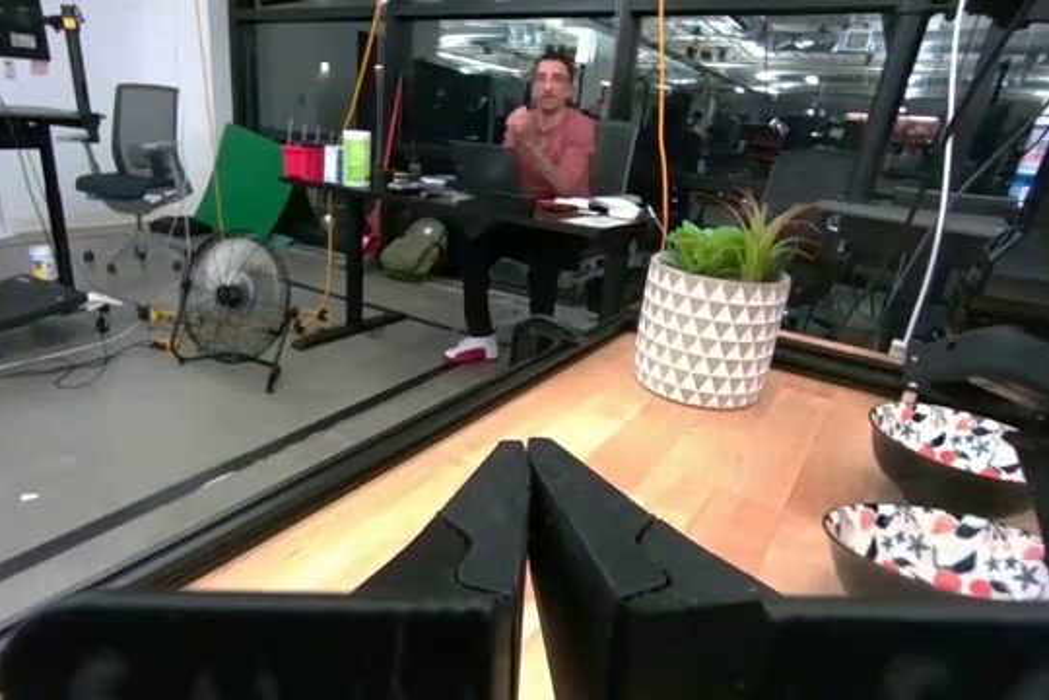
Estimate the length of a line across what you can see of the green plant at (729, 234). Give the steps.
Real span: about 11.1 cm
Endpoints: (681, 226), (800, 246)
Span in pixels = sqrt((800 - 681)^2 + (246 - 226)^2) = 121 px
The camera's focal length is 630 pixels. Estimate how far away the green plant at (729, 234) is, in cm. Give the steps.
Depth = focal length * real span / span in pixels = 630 * 11.1 / 121 = 57.8 cm
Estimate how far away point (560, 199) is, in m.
2.300
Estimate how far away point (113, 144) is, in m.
3.301
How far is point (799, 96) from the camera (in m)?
3.014
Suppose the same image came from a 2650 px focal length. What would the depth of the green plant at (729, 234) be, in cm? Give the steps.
Depth = focal length * real span / span in pixels = 2650 * 11.1 / 121 = 243.1 cm
